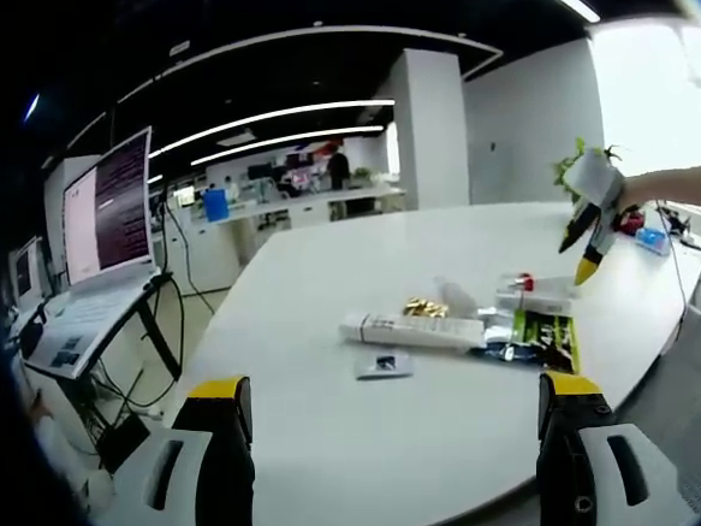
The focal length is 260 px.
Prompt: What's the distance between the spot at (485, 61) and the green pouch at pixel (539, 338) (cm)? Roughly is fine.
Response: 371 centimetres

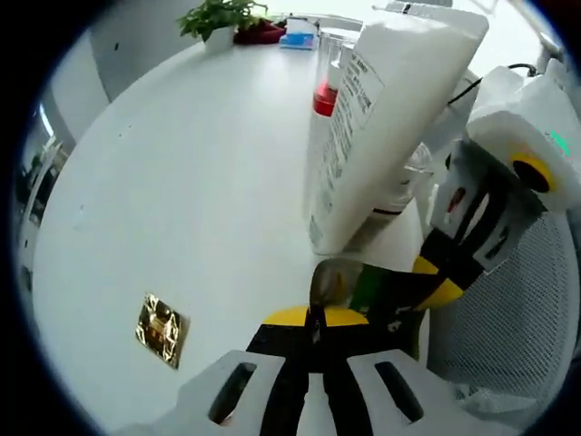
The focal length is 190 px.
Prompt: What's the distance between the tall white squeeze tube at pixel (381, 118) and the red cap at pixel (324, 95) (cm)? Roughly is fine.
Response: 6 centimetres

